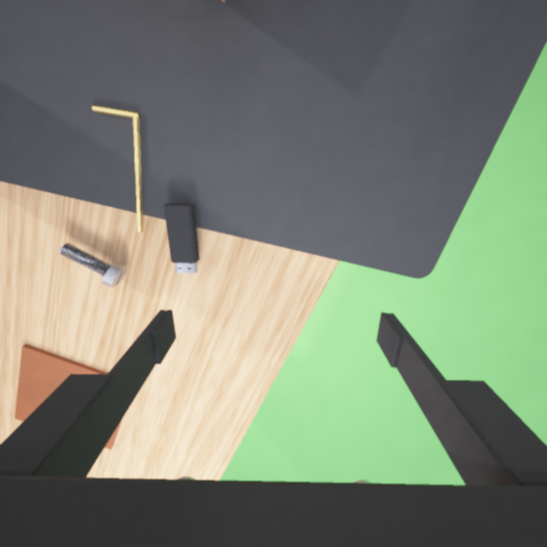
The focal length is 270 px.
Prompt: I'd like the distance from the camera to the plug at <183, 236>. Measure in mm. Reply in plain English.
Response: Approximately 183 mm.

Prompt: Who is nearer to the camera, the surface at <318, 458> or the hex key at <137, 152>? Reply in plain English.
Response: The hex key at <137, 152> is the nearer one.

Prompt: What is the depth value of the bolt at <96, 265> (mm)? Reply in plain English.
Response: Somewhere near 193 mm.

Prompt: camera to the surface at <63, 348> longer than camera to the surface at <107, 277>?
Response: Yep

Prompt: whats closer to the camera the surface at <354, 275> or the surface at <325, 103>
Reply in plain English.
Response: The surface at <325, 103> is the nearer one.

